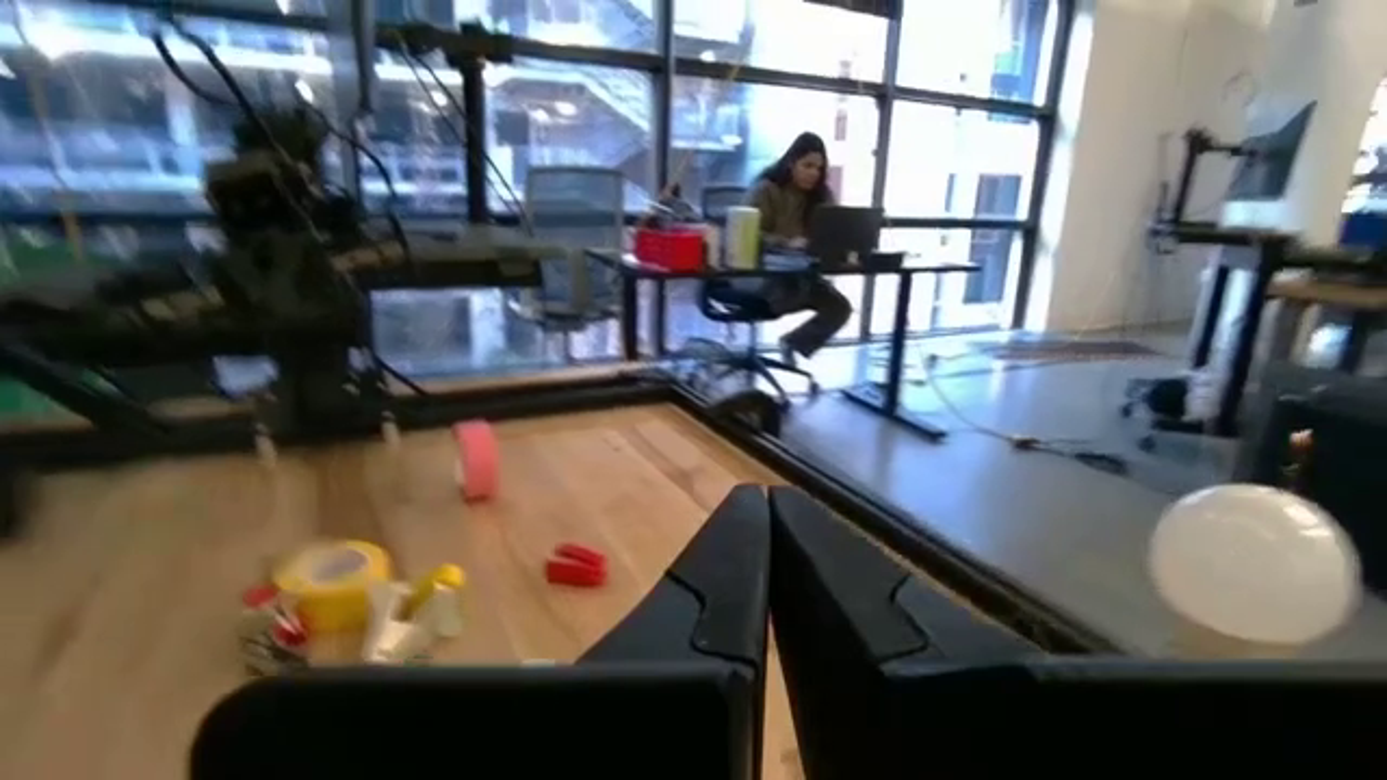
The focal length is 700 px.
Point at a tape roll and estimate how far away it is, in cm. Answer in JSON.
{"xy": [330, 575], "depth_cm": 42.0}
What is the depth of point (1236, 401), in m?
2.946
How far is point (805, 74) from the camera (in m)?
4.094
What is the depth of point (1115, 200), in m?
4.894
